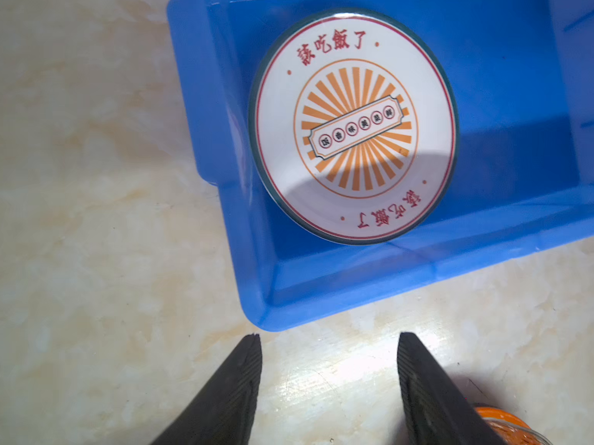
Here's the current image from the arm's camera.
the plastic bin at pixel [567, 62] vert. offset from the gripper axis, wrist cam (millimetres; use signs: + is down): -93
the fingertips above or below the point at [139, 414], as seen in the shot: above
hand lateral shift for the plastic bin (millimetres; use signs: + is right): 267
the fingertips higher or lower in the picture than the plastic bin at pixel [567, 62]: lower
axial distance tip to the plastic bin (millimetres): 251
